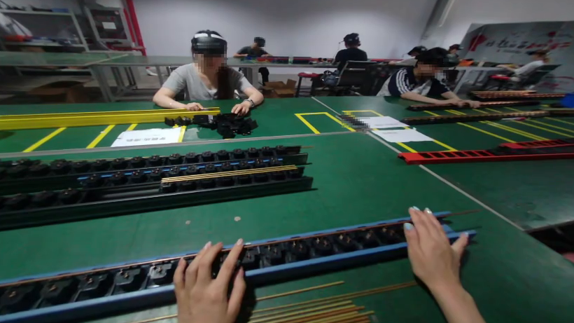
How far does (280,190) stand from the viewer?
1.878 feet

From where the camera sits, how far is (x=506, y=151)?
89.7 centimetres

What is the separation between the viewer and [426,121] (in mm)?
1170

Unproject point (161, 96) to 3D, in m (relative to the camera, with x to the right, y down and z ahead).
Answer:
(-0.700, -0.472, 1.092)

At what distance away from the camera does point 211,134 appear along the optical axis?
0.855 metres

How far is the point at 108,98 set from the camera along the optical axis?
3139 mm

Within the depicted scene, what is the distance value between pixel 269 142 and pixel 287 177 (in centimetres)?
26.9

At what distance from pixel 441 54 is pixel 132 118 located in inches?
77.59

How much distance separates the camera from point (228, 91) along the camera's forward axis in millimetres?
1306

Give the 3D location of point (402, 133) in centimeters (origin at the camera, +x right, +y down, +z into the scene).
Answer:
(50.9, -17.2, 100.5)

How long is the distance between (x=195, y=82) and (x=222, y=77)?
166 millimetres

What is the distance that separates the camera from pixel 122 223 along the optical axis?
486 mm

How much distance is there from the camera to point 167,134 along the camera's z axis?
82.1 cm

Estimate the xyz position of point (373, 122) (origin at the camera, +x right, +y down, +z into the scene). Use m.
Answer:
(0.424, -0.262, 1.095)

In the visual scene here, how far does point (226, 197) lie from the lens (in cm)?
52.4

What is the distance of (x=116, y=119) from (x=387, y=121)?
1296 millimetres

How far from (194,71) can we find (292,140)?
2.789 ft

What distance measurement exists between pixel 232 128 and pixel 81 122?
2.141 ft
